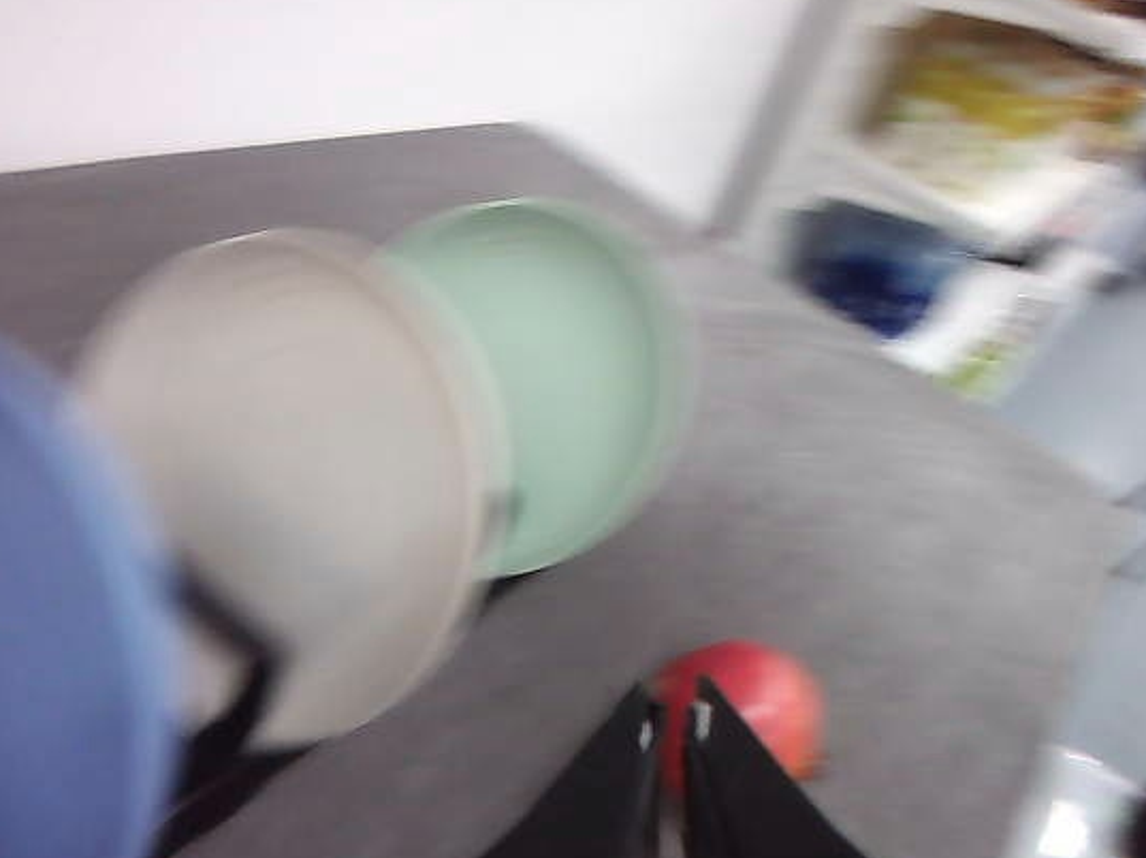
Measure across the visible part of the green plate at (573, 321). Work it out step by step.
Actual size ≈ 18.7 cm
Opposite edges: (504, 202), (616, 527)
Size in pixels = sqrt((616 - 504)^2 + (527 - 202)^2) = 344 px
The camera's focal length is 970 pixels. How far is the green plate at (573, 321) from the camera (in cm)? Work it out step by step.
Distance = focal length * actual size / size in pixels = 970 * 18.7 / 344 = 52.7 cm
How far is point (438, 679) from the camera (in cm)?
48.3
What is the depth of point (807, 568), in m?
0.662
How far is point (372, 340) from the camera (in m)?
0.406
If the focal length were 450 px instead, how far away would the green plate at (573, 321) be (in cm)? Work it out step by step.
Distance = focal length * actual size / size in pixels = 450 * 18.7 / 344 = 24.5 cm
